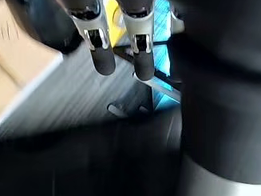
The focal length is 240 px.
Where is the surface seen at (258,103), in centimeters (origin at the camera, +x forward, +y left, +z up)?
(5.4, -3.1, -0.1)

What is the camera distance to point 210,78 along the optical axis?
59 mm

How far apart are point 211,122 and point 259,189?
0.094 feet

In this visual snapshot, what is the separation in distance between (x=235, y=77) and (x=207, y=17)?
1.5 cm

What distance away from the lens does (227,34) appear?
54mm

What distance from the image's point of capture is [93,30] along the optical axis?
0.158 meters

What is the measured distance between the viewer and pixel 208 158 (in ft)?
0.229

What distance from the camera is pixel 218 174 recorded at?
6.9 centimetres

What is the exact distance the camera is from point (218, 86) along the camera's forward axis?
0.058 metres

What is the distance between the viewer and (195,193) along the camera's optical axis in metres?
0.077

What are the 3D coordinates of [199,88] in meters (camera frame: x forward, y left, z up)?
(0.063, -0.018, 0.003)

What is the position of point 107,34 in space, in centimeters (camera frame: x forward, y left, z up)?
(16.9, 1.4, 4.0)

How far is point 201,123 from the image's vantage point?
6.7 cm

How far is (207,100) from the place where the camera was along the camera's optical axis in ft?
0.203
